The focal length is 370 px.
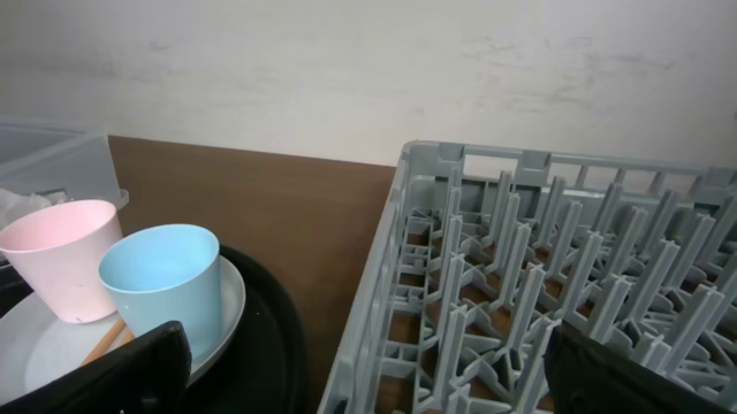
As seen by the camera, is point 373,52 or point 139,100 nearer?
point 373,52

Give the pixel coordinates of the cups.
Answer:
(161, 282)

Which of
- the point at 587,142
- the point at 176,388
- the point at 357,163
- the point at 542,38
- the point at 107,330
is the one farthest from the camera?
the point at 357,163

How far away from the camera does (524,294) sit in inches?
10.24

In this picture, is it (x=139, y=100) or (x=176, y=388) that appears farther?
(x=139, y=100)

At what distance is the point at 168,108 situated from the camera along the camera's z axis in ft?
2.254

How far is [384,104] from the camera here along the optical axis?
0.592 meters

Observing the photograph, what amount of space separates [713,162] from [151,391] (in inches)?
27.92

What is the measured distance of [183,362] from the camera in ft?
0.305

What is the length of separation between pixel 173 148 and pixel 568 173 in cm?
65.2

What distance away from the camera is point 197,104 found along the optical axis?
2.195 ft

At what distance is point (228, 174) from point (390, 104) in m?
0.281

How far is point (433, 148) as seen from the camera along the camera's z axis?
0.436 meters

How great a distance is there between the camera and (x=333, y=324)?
12.91 inches

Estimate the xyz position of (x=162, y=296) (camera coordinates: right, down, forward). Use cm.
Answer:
(-12.5, 5.6, 22.9)

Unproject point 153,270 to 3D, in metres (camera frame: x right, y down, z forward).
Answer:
(-0.163, 0.050, 0.287)

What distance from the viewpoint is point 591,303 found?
0.340 metres

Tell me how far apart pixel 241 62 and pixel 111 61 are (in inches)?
10.28
